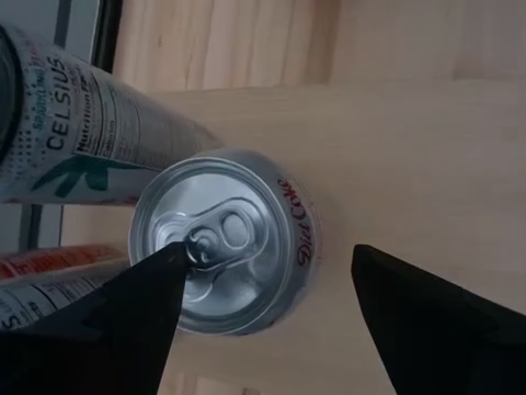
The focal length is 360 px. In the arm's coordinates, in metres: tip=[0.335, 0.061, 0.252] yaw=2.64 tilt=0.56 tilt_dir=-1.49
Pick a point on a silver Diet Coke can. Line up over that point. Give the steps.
Silver Diet Coke can: at (220, 241)
Going straight down, the gripper lands at: (272, 262)
Offset right in the picture: about -0.016 m
Offset up in the picture: about 0.006 m
Picture right, in the arm's axes = (cos(yaw), sin(yaw)) = (cos(2.64), sin(2.64)) = (-0.877, 0.481)
Picture up, in the arm's axes = (-sin(yaw), cos(yaw)) = (-0.481, -0.877)
Move = offset right * picture right + offset up * picture up = -0.016 * (-0.877, 0.481) + 0.006 * (-0.481, -0.877) = (0.011, -0.013) m
New position = tip + move = (0.335, 0.061) + (0.011, -0.013) = (0.346, 0.048) m
Distance to move = sqrt(0.011^2 + (-0.013)^2) = 0.017 m
Lined up to begin with (within 0.02 m)? 0.017 < 0.02, so yes
